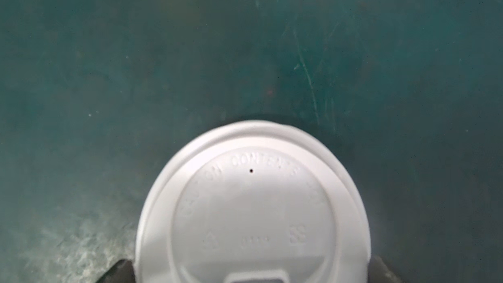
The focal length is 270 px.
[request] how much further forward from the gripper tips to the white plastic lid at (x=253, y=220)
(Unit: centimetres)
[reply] 1.3
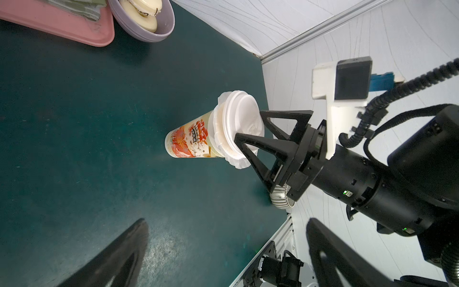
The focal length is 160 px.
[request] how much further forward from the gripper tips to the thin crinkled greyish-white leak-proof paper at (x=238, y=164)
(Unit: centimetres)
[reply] 12.9
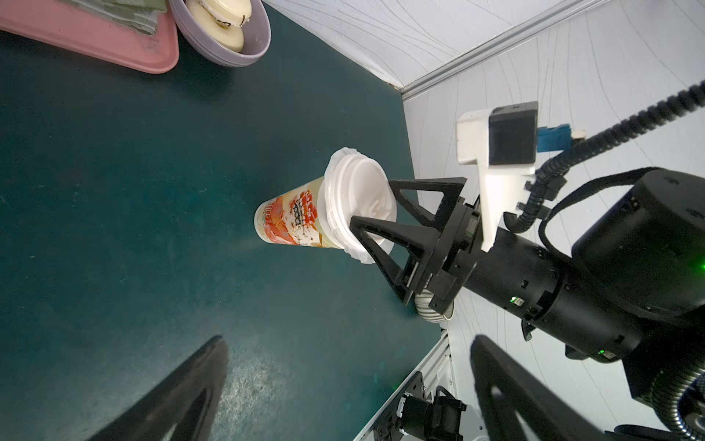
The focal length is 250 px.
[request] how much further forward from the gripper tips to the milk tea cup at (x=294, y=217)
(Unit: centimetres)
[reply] 17.9
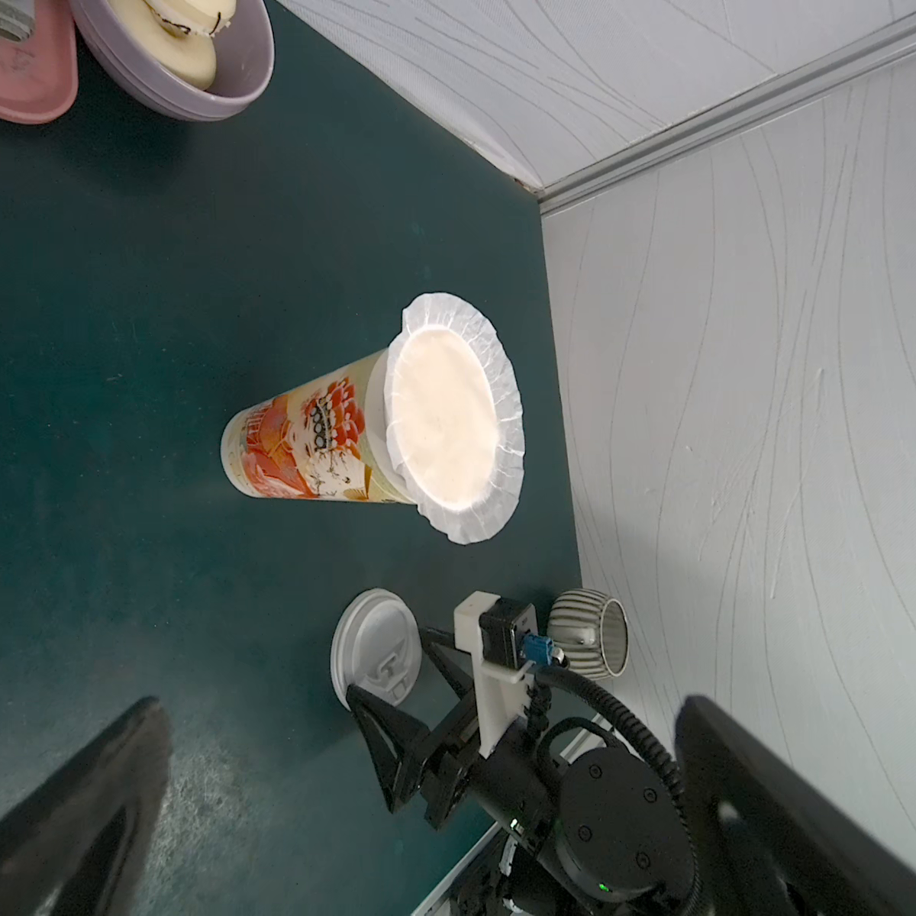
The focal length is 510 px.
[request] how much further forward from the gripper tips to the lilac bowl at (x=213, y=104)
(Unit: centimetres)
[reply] 28.2
